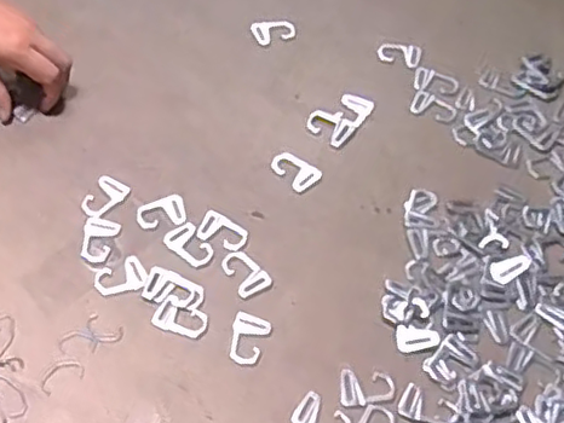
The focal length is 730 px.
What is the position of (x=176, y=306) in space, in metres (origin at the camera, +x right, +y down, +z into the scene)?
(-0.086, 0.077, 0.586)

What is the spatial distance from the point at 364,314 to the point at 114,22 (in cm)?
41.3

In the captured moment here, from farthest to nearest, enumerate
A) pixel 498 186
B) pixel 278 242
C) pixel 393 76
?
pixel 393 76 → pixel 498 186 → pixel 278 242

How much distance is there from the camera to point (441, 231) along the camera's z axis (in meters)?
0.666

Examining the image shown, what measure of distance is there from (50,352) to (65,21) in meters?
0.379

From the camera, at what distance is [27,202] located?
62.5 centimetres

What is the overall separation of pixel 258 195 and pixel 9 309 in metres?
0.242

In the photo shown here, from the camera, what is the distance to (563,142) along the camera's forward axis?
75.0 cm

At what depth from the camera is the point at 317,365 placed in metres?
0.574

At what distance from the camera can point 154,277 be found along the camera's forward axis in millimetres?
595

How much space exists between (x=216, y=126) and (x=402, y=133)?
17.5cm

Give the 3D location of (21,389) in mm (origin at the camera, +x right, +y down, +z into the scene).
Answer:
(-198, 135, 523)

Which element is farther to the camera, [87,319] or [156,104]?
[156,104]

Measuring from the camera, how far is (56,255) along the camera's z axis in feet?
1.959

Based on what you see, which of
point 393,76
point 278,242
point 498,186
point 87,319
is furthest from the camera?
point 393,76

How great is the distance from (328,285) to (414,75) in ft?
0.881

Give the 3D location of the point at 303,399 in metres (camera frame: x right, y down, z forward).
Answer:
(0.016, 0.144, 0.556)

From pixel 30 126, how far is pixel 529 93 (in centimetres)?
48.4

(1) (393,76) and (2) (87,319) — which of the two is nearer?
(2) (87,319)

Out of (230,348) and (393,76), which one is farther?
(393,76)

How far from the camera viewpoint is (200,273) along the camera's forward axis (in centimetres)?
61.0

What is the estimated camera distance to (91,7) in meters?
0.794

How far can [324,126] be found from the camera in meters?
0.725
